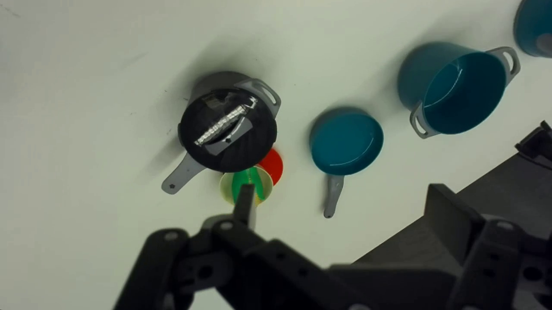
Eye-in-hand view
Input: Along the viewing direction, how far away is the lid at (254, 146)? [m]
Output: 0.388
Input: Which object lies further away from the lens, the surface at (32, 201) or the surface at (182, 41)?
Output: surface at (32, 201)
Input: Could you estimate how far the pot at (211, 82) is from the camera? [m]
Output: 0.376
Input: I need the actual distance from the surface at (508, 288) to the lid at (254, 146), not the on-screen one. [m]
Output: 0.324
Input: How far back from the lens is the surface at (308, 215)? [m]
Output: 0.582
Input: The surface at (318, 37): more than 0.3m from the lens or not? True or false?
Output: true
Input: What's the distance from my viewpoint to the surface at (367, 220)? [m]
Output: 0.613
